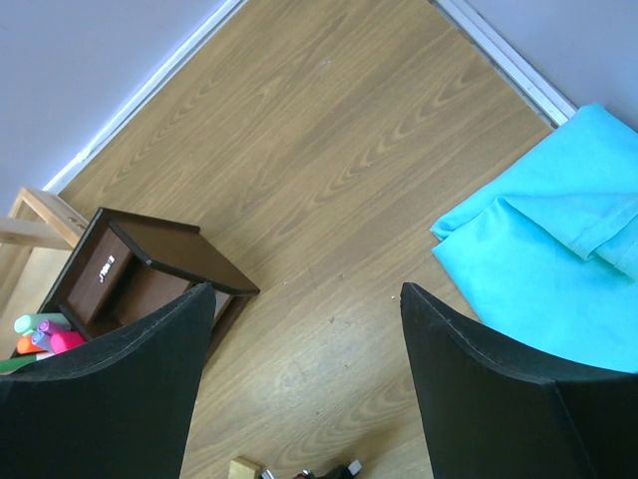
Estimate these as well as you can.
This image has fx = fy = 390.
Which vertical edge of the frame is not the closest one to the teal cloth located at (539, 248), right or left?
Answer: left
Which edge of the photo, right or left, is the teal cloth located at (539, 248) nearer to?
Answer: right
